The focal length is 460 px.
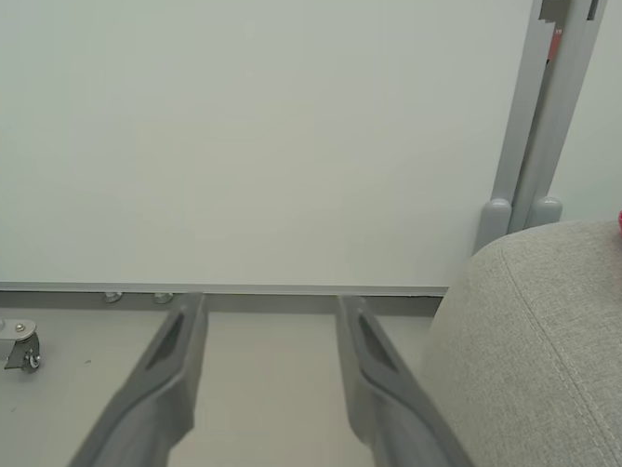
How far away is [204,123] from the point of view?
0.682 metres

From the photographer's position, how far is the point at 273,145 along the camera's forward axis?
0.696 meters

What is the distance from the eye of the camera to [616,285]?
33.7 cm

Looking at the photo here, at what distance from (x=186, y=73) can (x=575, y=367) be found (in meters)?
0.580

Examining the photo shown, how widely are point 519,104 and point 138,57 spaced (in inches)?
20.29

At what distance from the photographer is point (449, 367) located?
1.355 ft

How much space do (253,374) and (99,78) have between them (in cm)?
51.0

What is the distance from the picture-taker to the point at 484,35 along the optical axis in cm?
62.5

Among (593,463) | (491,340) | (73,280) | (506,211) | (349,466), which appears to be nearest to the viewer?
(593,463)

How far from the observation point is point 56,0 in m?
0.610

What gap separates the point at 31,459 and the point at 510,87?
2.781 ft

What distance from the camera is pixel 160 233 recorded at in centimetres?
77.0

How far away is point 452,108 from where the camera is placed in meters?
0.666

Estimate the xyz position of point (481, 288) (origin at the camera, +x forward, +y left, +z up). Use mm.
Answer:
(414, -149, -50)

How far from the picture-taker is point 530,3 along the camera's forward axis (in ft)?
1.990

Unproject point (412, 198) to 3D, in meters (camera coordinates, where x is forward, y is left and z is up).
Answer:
(0.727, -0.152, 0.050)

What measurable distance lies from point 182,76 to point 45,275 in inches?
18.82

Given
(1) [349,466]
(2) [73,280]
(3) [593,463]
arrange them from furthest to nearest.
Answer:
1. (2) [73,280]
2. (1) [349,466]
3. (3) [593,463]

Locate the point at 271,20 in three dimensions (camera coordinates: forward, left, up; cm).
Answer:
(62.1, 5.3, 26.9)

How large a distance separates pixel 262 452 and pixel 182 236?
0.381 metres

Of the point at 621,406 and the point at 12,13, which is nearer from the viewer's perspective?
the point at 621,406

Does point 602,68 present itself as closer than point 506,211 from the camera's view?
Yes

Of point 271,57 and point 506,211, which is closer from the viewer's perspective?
point 271,57
